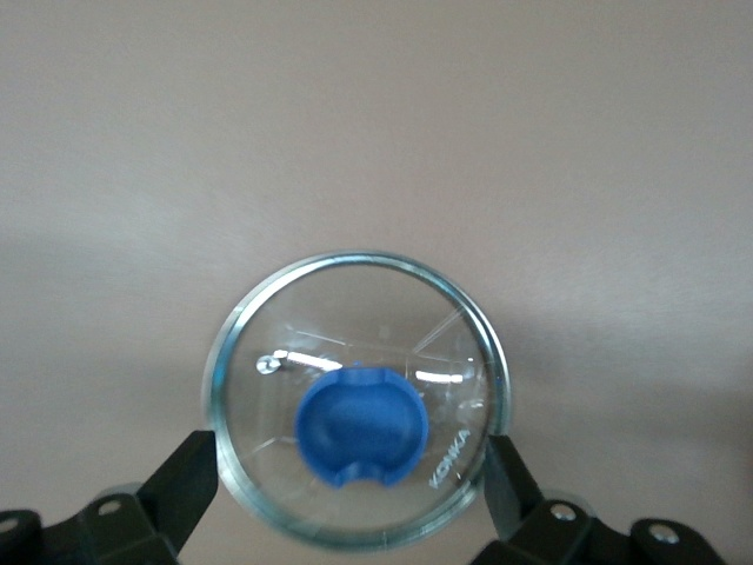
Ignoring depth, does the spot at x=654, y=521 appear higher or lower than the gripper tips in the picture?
Lower
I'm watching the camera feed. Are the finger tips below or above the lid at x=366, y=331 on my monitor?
Below
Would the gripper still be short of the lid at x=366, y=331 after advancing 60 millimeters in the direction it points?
Yes
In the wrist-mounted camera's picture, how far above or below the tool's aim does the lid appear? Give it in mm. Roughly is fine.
28 millimeters up
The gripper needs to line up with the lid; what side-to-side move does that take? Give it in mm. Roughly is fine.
2 millimeters to the right
